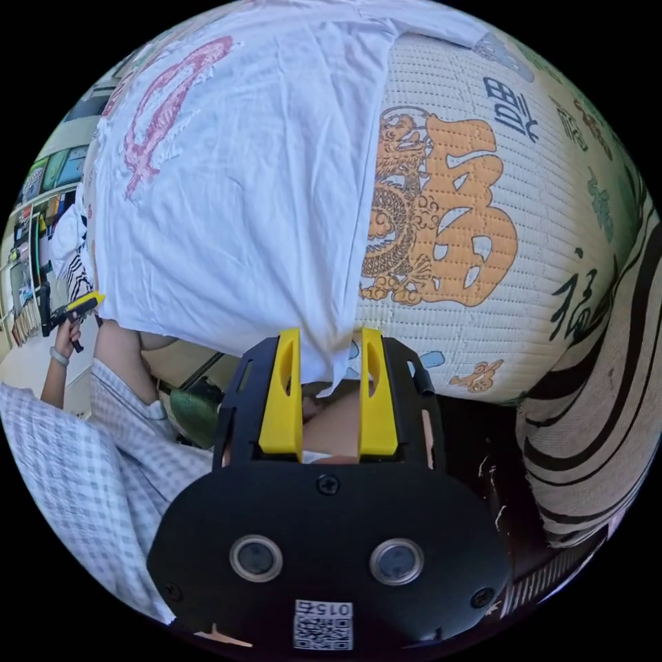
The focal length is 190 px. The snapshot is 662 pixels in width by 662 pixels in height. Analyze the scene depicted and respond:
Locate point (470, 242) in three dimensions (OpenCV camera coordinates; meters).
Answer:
(0.117, -0.078, 0.128)

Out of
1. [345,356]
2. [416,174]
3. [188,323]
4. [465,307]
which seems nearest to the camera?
[416,174]

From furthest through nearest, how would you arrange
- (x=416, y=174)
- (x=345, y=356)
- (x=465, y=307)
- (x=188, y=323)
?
(x=188, y=323)
(x=345, y=356)
(x=465, y=307)
(x=416, y=174)

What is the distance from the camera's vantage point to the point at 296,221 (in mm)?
154

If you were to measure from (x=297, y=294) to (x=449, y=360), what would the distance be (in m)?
0.174

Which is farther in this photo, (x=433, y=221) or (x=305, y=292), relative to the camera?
(x=305, y=292)

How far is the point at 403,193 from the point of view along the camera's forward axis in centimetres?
12.5

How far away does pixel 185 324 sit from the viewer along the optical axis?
0.817 ft

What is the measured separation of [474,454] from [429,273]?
34.4 cm

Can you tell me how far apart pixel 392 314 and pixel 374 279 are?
37mm

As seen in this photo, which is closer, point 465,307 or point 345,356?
point 465,307

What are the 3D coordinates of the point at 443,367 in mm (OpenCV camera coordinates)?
(122, 35, 191)

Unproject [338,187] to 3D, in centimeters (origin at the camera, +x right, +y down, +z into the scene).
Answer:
(0.5, -12.2, 13.4)

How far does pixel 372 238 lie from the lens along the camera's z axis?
14.9 cm

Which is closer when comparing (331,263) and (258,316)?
(331,263)

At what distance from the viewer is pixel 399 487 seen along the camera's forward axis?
0.140ft

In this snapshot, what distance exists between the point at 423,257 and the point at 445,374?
131mm

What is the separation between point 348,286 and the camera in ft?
0.565

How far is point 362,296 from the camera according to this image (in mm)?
174

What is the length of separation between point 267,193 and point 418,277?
0.158m

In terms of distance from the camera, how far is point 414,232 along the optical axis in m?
0.138

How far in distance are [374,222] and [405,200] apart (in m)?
0.032

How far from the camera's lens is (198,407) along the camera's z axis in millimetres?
375
